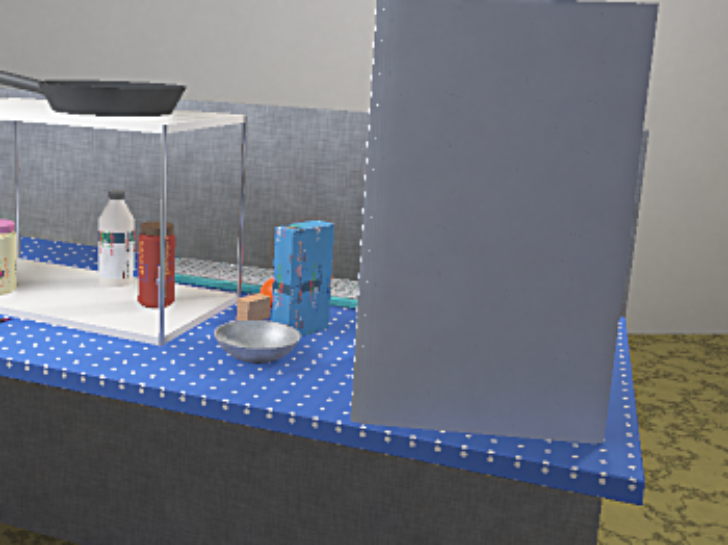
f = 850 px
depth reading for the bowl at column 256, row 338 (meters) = 1.3
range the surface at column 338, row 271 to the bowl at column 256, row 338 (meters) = 0.6
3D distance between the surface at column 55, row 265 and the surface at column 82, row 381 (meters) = 0.5
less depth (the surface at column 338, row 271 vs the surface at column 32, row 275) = surface at column 32, row 275
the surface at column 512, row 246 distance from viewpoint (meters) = 1.0
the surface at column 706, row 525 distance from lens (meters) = 2.6
